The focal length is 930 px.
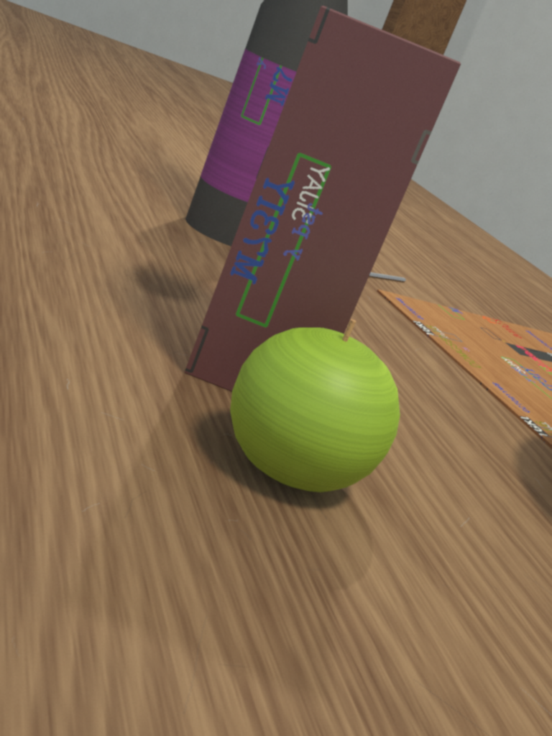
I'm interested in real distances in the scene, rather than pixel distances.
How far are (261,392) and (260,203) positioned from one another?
11.6 cm

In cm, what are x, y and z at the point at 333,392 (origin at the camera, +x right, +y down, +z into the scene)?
(2.4, 1.0, 39.5)

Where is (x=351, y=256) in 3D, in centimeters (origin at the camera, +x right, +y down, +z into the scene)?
(3.9, -5.7, 47.6)

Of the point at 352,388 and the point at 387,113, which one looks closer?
the point at 352,388

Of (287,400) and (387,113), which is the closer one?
(287,400)

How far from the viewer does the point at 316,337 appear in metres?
0.415

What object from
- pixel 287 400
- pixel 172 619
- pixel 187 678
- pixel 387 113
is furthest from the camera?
pixel 387 113

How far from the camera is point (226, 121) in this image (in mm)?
764

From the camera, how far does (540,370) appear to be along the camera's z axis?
78.5cm

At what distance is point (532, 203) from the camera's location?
10.584 feet

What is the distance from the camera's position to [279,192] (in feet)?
1.538

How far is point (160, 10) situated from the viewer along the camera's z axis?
4.082 m

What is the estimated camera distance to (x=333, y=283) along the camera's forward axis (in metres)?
0.482

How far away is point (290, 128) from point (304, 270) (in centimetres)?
7.2

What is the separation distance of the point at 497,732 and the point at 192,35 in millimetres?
4008

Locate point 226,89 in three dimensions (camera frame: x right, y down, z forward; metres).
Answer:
(-0.100, -0.557, 1.869)

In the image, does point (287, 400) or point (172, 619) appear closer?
point (172, 619)

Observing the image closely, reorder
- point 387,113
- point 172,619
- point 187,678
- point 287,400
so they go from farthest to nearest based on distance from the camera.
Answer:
point 387,113 > point 287,400 > point 172,619 > point 187,678

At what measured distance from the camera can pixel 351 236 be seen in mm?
473

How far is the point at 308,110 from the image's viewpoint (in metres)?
0.454

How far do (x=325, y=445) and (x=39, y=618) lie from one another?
0.149 meters

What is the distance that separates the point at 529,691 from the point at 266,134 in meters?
0.513

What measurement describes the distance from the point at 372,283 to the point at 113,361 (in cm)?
41.2
